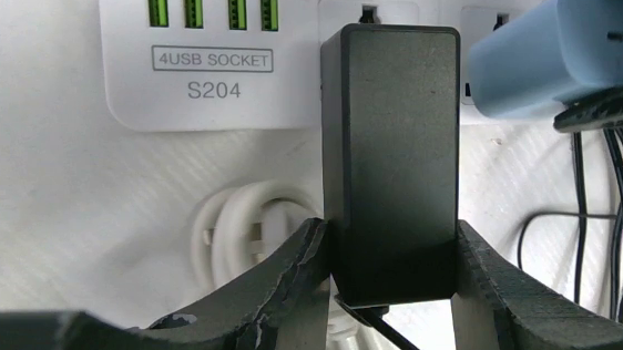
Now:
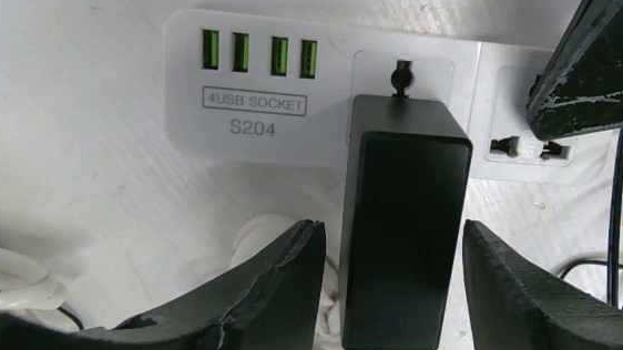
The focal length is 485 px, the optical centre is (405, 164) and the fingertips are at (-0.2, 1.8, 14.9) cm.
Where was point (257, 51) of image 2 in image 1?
[212, 4]
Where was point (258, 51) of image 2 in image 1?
[213, 4]
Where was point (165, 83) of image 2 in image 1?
[104, 47]
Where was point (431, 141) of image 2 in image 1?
[419, 31]
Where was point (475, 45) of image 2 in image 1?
out of view
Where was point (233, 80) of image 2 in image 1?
[187, 37]
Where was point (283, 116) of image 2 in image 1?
[248, 74]
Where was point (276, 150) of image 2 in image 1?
[243, 113]
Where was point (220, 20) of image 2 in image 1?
out of view
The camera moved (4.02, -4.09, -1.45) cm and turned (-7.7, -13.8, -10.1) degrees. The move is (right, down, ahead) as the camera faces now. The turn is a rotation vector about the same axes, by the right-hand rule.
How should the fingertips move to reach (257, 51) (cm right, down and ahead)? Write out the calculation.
Same point in image 1: (212, 4)
Lens distortion: small
Corrected for the turn = (212, 4) rotated by (7.7, 13.8, 10.1) degrees = (366, -82)
Disparity in y = -82 - 51 = -133 px
Pixels from centre = -82 - 164 = -246 px
Depth = (focal length * move down - pixels from centre * move ahead) / disparity = (485 * (-4.09) - (-246) * (-1.45)) / (-133) = (-1983.65 - 356.7) / (-133) = -2340.35 / (-133) = 17.6 cm
Right of the camera = (x - centre x) * depth / focal length = (257 - 405) * 17.6 / 485 = -5.4 cm
Down from the camera = (y - centre y) * depth / focal length = (51 - 164) * 17.6 / 485 = -4.1 cm
Offset = (right, down, depth) - fingertips = (-5.4, -4.1, 17.6) - (-0.2, 1.8, 14.9) = (-5.2, -5.9, 2.7) cm
Is that point where the fingertips would close? no
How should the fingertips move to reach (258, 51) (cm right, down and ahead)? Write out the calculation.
Same point in image 1: (213, 4)
Lens distortion: small
Corrected for the turn = (213, 4) rotated by (7.7, 13.8, 10.1) degrees = (367, -82)
Disparity in y = -82 - 51 = -133 px
Pixels from centre = -82 - 164 = -246 px
Depth = (focal length * move down - pixels from centre * move ahead) / disparity = (485 * (-4.09) - (-246) * (-1.45)) / (-133) = (-1983.65 - 356.7) / (-133) = -2340.35 / (-133) = 17.6 cm
Right of the camera = (x - centre x) * depth / focal length = (258 - 405) * 17.6 / 485 = -5.3 cm
Down from the camera = (y - centre y) * depth / focal length = (51 - 164) * 17.6 / 485 = -4.1 cm
Offset = (right, down, depth) - fingertips = (-5.3, -4.1, 17.6) - (-0.2, 1.8, 14.9) = (-5.1, -5.9, 2.7) cm
Is that point where the fingertips would close? no
